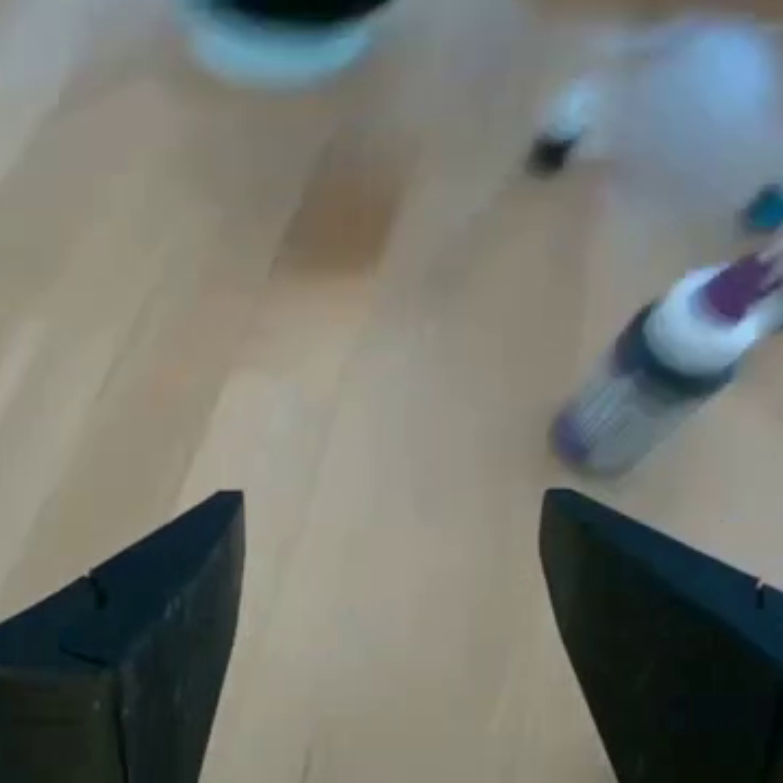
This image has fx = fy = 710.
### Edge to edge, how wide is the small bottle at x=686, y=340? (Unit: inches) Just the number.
1.4

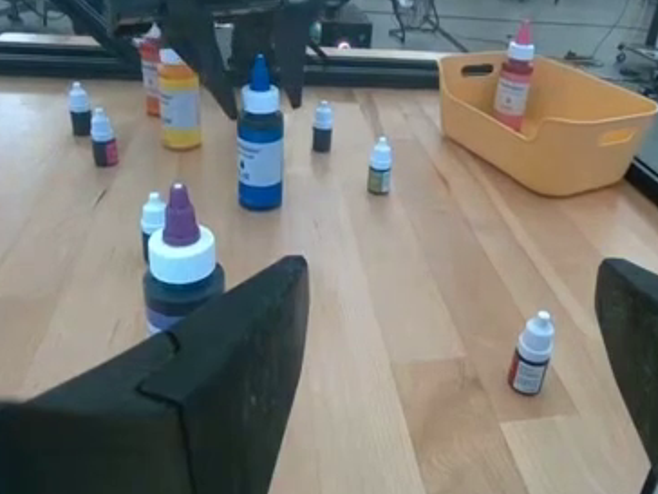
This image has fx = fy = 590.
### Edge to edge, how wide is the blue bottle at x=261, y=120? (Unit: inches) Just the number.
1.3

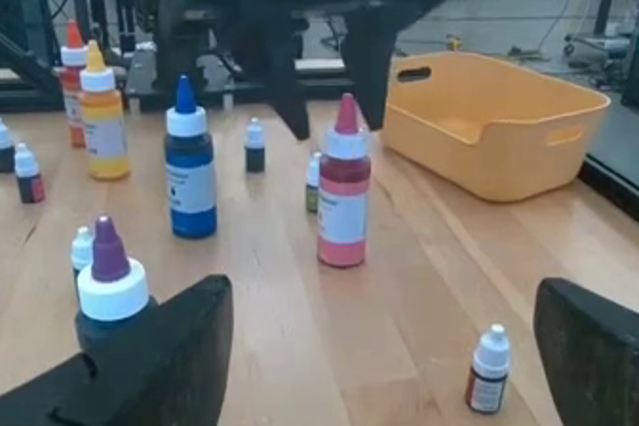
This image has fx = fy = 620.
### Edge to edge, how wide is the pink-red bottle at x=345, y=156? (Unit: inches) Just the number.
1.3

